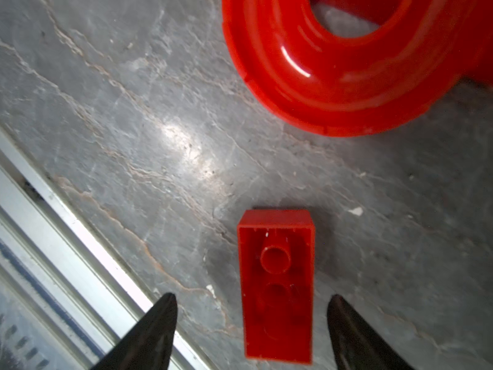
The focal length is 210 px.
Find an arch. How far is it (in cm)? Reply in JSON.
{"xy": [338, 80], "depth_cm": 8.1}
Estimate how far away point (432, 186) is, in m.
0.09
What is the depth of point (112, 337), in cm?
14.2
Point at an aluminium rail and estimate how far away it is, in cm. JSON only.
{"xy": [50, 224], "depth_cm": 13.2}
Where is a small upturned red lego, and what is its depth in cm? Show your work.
Pixel: (277, 285)
Edges: (240, 286), (313, 287)
Span in pixels = sqrt((313 - 240)^2 + (287 - 286)^2) = 73 px
Real span: about 3.3 cm
Depth = focal length * real span / span in pixels = 210 * 3.3 / 73 = 9.5 cm
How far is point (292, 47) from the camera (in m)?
0.08
